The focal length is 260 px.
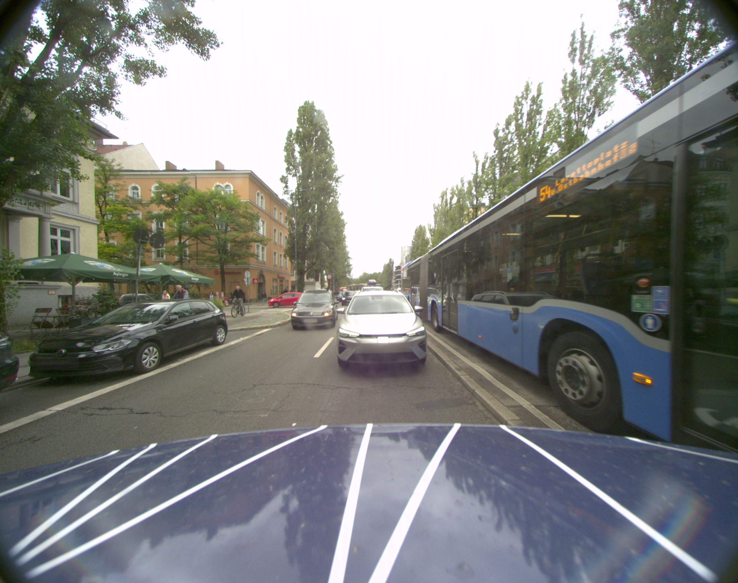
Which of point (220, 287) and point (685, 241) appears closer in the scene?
point (685, 241)

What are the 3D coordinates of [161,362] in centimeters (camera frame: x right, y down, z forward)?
(-451, 148, 560)

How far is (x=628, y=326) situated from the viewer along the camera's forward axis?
6.62 ft

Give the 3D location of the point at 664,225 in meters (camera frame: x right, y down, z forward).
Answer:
(3.82, -0.90, 3.36)

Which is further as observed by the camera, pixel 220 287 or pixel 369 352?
pixel 220 287

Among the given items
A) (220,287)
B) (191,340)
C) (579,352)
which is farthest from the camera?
(220,287)

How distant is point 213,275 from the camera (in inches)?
1320

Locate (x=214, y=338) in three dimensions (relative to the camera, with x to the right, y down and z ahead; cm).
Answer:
(-450, 128, 749)

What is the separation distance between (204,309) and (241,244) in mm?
29263

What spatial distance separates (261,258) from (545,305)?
38.2m

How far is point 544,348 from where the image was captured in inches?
120

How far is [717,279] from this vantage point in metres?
3.08

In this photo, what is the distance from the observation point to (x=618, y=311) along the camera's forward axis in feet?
6.86

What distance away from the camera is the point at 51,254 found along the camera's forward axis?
11723 mm

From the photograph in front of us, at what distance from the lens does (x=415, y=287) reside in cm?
1224

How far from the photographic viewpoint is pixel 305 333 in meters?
10.4

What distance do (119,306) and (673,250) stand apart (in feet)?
46.6

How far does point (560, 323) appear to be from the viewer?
2743mm

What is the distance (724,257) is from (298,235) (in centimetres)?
3359

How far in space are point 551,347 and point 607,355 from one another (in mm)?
804

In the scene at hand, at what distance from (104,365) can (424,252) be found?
7917cm

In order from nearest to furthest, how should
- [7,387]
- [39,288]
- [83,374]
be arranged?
[7,387]
[83,374]
[39,288]
